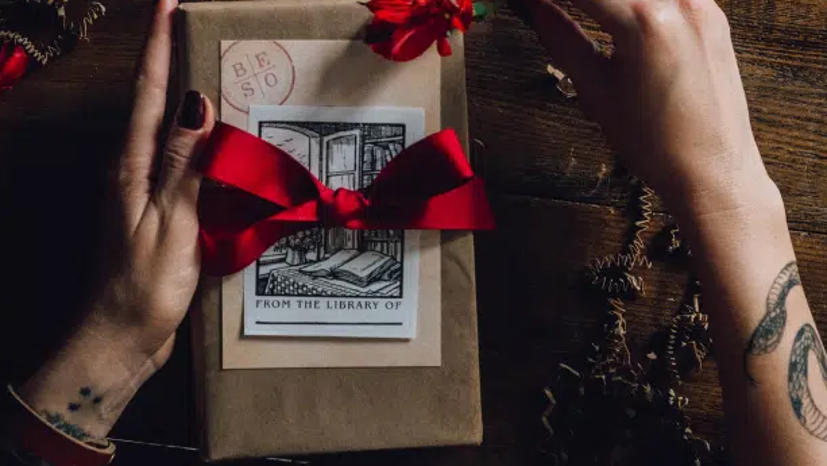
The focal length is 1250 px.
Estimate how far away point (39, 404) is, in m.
0.594
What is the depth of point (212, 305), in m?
0.575
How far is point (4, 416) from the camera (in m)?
0.587
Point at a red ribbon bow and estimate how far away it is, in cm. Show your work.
Location: (312, 204)
Opposite edges: (201, 204), (482, 188)
Size in pixels = sqrt((482 - 201)^2 + (204 - 188)^2) = 281 px
Physical size: about 12.8 cm
Distance from the camera = focal length * physical size / size in pixels = 1250 * 12.8 / 281 = 56.9 cm
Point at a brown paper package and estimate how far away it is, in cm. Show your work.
Location: (331, 389)
Opposite edges: (278, 0), (355, 446)
Size in pixels = sqrt((355 - 278)^2 + (446 - 0)^2) = 453 px
Physical size: about 20.9 cm
Distance from the camera = focal length * physical size / size in pixels = 1250 * 20.9 / 453 = 57.7 cm
